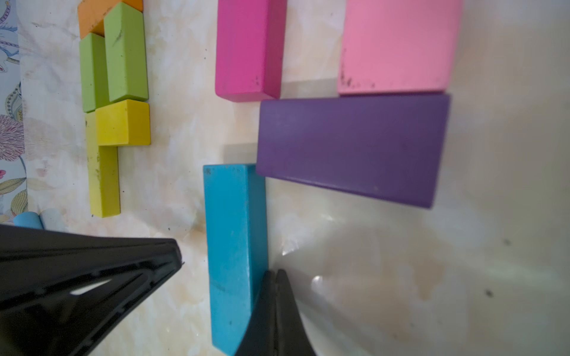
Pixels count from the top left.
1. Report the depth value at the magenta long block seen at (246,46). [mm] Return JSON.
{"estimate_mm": 85}
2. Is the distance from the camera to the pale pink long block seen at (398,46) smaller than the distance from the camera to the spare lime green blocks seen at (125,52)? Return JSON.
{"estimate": true}
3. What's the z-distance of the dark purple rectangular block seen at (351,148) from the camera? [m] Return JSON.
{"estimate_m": 0.065}
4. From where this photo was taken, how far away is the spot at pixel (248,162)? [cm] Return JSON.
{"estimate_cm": 10.6}
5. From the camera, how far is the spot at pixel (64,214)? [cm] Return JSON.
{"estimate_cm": 28.3}
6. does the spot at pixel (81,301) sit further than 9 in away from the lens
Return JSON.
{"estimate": false}
